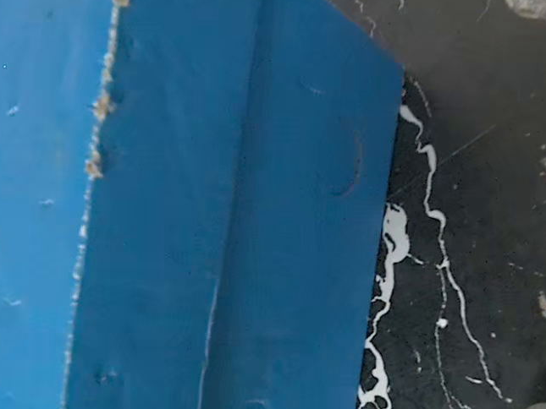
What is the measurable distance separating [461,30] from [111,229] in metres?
0.147

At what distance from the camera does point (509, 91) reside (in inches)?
7.69

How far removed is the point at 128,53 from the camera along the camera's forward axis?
14.1 cm

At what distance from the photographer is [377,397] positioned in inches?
8.16

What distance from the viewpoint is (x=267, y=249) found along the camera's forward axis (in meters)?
0.176

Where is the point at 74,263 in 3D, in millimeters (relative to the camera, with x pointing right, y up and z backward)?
(-41, -13, -133)

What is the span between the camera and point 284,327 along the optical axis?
182 mm

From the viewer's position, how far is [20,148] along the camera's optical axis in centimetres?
15.6

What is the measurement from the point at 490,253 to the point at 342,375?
6.8cm

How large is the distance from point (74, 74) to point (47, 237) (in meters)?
0.034

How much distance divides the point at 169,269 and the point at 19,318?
0.035 metres

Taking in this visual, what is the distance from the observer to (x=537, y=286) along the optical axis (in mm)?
173

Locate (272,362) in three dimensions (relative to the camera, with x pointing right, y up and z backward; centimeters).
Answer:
(0.0, -4.7, -17.8)

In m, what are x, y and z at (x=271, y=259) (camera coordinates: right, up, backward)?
(0.001, -0.017, -0.176)

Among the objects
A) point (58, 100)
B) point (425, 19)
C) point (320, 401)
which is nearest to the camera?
point (58, 100)

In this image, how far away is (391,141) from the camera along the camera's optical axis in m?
0.224

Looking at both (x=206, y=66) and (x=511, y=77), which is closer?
(x=206, y=66)

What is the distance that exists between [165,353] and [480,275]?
107 mm

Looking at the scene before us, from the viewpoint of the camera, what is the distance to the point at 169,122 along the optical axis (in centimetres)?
14.8

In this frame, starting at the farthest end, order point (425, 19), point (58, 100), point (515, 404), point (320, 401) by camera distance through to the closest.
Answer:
point (425, 19)
point (320, 401)
point (515, 404)
point (58, 100)

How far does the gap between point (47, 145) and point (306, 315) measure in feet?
0.287

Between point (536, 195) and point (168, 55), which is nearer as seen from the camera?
point (168, 55)
